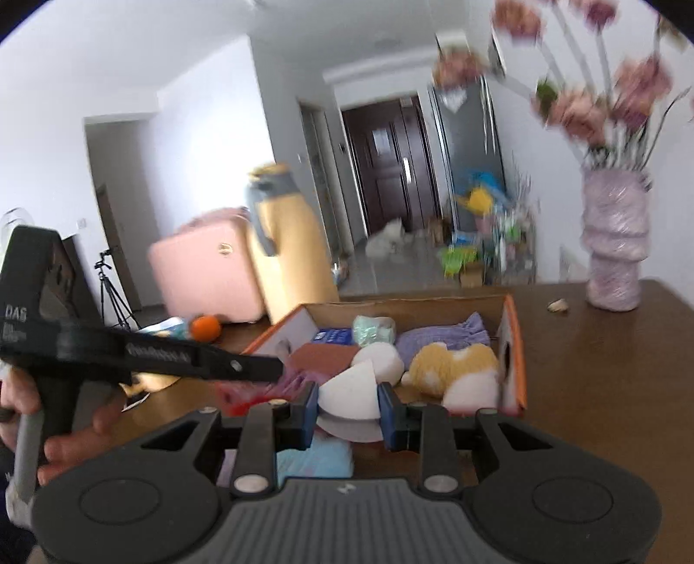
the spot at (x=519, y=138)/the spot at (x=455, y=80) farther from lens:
The spot at (x=519, y=138).
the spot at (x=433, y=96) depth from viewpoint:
2.40 meters.
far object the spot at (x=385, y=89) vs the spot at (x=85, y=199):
The spot at (x=385, y=89).
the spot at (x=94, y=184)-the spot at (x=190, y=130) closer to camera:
The spot at (x=190, y=130).
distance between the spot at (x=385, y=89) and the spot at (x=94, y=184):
4.52 meters.
